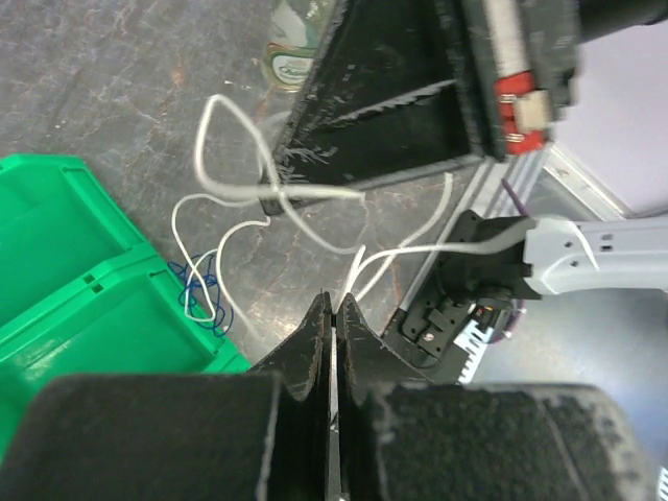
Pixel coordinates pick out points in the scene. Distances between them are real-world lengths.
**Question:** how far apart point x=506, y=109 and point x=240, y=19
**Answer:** ~50.6 cm.

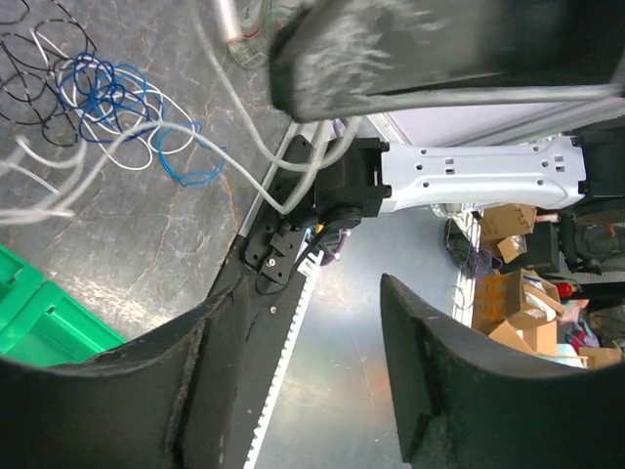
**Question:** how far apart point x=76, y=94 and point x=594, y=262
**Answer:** ~412.5 cm.

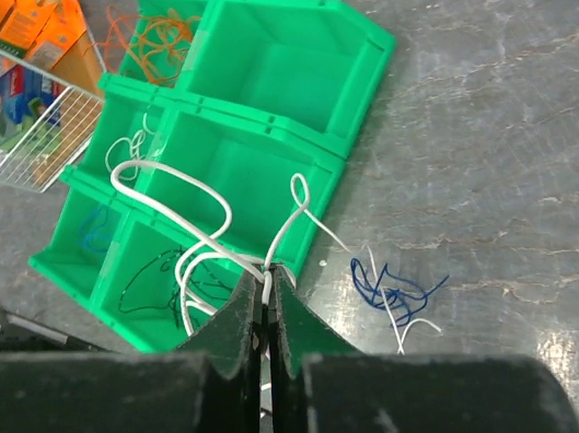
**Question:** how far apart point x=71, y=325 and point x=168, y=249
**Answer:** ~21.3 cm.

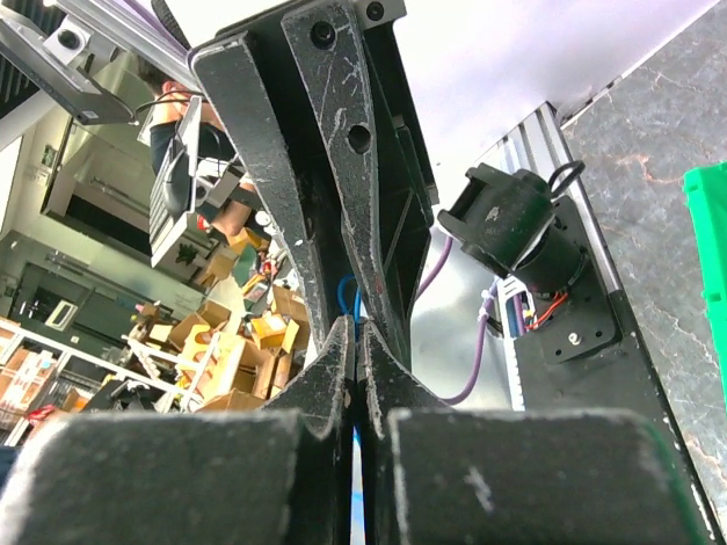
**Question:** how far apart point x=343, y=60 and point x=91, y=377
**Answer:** ~437.7 cm.

